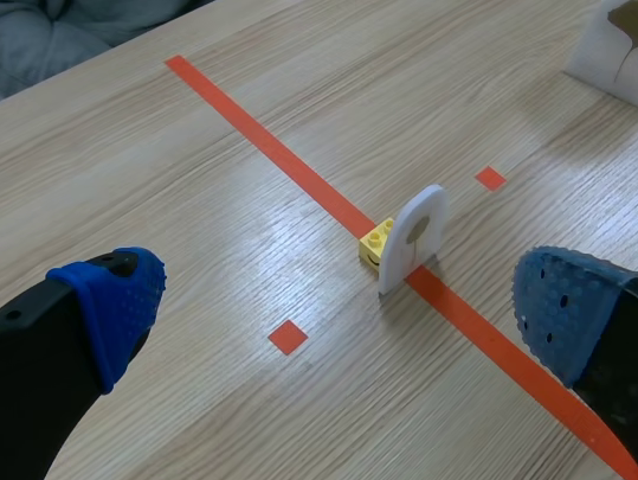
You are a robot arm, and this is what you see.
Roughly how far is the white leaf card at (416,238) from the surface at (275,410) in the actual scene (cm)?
roughly 14.3 centimeters
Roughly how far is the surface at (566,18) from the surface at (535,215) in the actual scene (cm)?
roughly 28.4 centimeters
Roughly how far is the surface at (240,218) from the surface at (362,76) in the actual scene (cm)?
roughly 20.4 centimeters
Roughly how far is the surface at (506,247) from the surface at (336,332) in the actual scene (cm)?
roughly 14.5 centimeters
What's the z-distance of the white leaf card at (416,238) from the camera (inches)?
Somewhere near 12.1 inches.
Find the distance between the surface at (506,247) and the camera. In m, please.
Approximately 0.353 meters.
